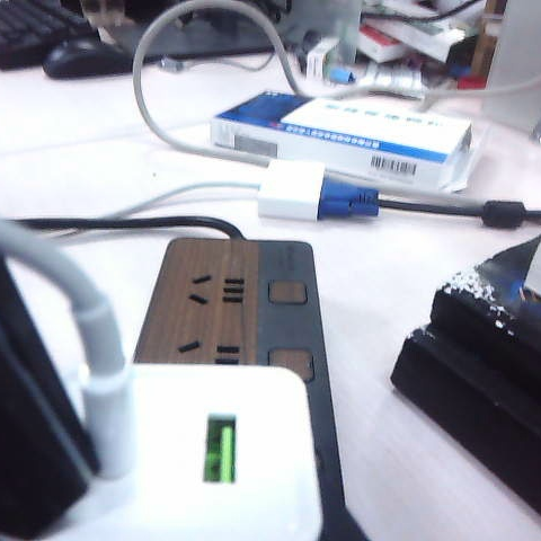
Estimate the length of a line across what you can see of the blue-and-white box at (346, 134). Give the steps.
Physical span ≈ 19.8 cm
Edge pixels: (227, 111), (472, 160)
Span in the image = √((472 - 227)² + (160 - 111)²) = 250 px
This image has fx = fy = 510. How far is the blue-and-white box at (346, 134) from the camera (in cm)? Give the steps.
Depth = focal length × physical span / span in the image = 510 × 19.8 / 250 = 40.4 cm
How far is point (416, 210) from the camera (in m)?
0.33
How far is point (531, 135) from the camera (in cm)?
45.2
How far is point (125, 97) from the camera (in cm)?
55.9
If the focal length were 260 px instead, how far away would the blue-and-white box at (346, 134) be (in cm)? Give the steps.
Depth = focal length × physical span / span in the image = 260 × 19.8 / 250 = 20.6 cm
